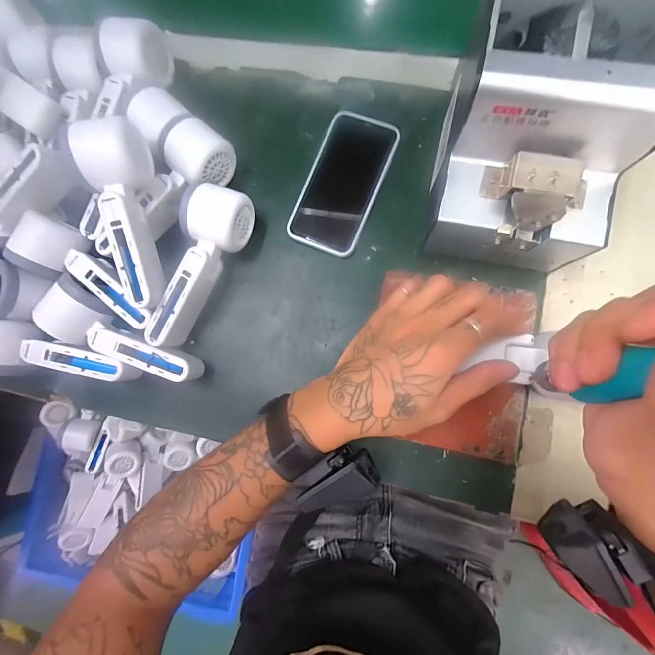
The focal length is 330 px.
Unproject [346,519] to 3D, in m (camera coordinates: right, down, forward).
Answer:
(0.024, 0.239, 0.413)

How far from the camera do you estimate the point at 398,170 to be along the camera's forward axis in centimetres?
34.9

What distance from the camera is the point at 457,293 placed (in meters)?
0.25

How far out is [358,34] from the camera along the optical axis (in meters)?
1.18

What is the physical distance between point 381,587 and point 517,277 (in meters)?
0.35

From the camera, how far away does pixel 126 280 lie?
0.30 m

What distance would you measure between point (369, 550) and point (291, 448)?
0.25m

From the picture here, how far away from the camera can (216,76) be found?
1.214ft

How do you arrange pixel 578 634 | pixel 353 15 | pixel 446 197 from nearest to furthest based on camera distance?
pixel 446 197 < pixel 578 634 < pixel 353 15

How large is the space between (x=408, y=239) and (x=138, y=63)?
1.074 feet

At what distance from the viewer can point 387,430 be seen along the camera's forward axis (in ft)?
0.78

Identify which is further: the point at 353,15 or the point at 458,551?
the point at 353,15

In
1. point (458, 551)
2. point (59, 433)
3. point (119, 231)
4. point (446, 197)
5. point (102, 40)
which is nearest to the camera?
point (446, 197)

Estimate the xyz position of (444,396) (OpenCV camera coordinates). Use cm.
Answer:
(8.4, 5.0, 23.9)

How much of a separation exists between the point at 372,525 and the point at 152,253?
0.39m

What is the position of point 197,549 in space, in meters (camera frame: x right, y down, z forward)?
(-0.101, 0.172, 0.257)

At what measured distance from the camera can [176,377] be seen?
311 mm

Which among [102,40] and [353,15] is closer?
[102,40]

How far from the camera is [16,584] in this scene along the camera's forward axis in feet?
3.23

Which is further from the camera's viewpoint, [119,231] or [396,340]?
[119,231]

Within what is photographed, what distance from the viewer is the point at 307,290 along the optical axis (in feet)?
1.13

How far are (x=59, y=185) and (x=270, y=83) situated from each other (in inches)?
9.64

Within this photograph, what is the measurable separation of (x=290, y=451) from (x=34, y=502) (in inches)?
29.91
